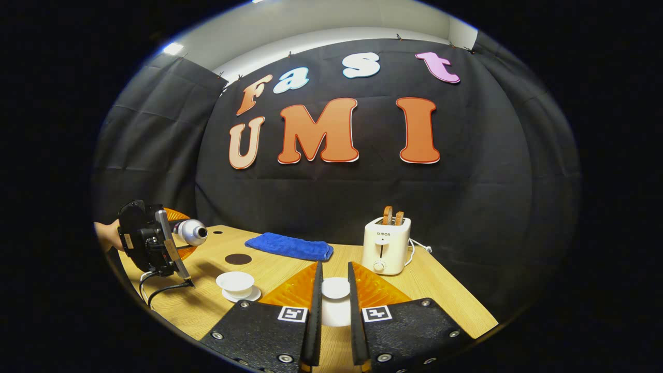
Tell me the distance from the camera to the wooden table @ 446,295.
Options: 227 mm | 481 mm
227 mm
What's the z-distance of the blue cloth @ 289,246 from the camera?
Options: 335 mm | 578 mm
578 mm
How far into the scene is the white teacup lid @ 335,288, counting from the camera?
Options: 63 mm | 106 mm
106 mm
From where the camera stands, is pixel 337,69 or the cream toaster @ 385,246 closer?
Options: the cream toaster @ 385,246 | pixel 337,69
the cream toaster @ 385,246
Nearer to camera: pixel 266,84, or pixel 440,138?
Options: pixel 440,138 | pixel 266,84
pixel 440,138
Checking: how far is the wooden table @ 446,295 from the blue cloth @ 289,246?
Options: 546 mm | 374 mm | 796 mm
546 mm
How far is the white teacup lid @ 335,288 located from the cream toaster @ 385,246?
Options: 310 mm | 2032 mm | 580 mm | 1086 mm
310 mm
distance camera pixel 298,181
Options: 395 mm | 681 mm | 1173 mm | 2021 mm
681 mm
